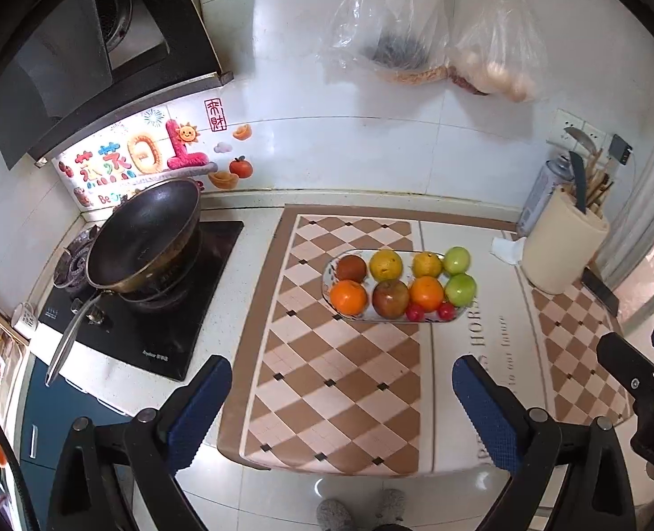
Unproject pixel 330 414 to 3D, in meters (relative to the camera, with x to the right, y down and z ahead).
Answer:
(0.004, 0.222, 0.365)

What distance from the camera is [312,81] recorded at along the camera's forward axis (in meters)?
0.434

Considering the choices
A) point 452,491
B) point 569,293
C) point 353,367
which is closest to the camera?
point 353,367

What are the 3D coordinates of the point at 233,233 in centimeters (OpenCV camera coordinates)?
(-22.4, -7.7, 62.6)

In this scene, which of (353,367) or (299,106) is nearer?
(353,367)

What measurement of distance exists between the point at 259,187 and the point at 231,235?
0.459 feet

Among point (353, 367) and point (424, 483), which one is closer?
point (353, 367)

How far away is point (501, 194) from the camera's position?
560mm

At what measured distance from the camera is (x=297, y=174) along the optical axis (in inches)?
24.20

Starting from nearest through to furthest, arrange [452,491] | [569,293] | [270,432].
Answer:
[270,432]
[569,293]
[452,491]

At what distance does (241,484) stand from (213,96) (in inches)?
52.26

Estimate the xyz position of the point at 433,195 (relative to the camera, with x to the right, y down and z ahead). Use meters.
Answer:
(0.252, -0.171, 0.605)

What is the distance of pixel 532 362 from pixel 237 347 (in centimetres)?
53.8

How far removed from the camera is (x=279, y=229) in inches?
24.54

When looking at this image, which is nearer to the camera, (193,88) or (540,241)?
(193,88)

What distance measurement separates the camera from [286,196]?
0.654 m

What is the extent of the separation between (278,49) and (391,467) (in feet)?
2.341

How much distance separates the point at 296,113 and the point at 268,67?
116mm

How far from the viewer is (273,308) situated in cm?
49.1

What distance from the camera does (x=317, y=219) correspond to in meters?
0.636

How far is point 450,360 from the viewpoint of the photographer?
40.2 centimetres

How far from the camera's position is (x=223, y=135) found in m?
0.540

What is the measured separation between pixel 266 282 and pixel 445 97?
506mm
